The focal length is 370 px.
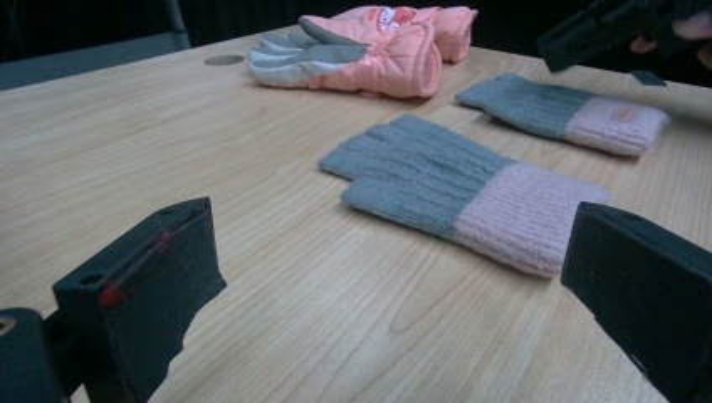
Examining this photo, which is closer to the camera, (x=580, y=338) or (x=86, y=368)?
(x=86, y=368)

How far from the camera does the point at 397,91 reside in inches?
12.80

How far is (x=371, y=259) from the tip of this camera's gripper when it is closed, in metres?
0.069

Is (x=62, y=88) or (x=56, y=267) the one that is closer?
(x=56, y=267)

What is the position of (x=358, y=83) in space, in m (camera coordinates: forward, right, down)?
(0.338, 0.002, -0.110)

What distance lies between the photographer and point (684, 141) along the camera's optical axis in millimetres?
276

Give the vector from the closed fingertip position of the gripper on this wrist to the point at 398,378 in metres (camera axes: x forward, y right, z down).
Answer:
(0.018, 0.006, 0.057)

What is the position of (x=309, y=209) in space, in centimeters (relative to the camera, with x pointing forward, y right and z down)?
(21.2, -2.7, 0.4)

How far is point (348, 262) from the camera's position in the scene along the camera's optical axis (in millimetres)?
178

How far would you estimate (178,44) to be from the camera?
1.546 metres

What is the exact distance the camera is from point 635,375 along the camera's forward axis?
132 mm

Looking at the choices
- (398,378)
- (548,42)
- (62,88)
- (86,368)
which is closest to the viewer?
(86,368)

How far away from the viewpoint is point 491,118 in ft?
1.018

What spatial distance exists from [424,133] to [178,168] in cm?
17.3

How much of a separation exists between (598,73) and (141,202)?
0.466 meters

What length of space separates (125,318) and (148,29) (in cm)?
194.4

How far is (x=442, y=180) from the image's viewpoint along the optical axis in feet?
0.700

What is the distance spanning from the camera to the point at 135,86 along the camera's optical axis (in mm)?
386

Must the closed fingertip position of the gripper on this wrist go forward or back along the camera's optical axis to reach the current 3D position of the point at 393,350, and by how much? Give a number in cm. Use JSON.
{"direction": "forward", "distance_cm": 2.7}

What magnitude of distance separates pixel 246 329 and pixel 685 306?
0.450 ft

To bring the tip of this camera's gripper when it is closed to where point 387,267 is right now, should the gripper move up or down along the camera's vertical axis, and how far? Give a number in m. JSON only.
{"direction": "down", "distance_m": 0.024}

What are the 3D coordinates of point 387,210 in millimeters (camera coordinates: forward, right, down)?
(195, 17, 5)

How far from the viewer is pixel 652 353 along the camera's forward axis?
2.69 inches

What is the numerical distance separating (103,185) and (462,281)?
226mm

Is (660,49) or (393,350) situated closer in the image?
(393,350)

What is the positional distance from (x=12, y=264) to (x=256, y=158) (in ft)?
0.462

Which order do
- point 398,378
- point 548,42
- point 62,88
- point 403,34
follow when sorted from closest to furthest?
1. point 398,378
2. point 548,42
3. point 403,34
4. point 62,88
